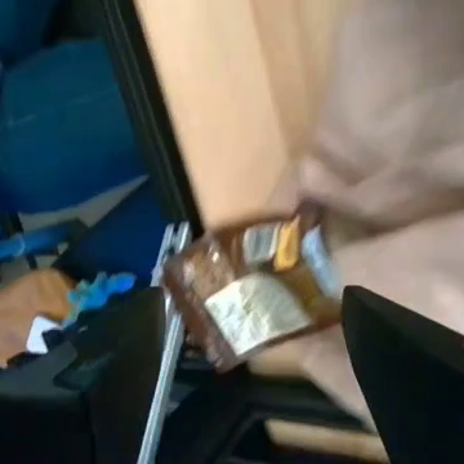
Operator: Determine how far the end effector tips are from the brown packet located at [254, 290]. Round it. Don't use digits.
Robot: fourteen centimetres
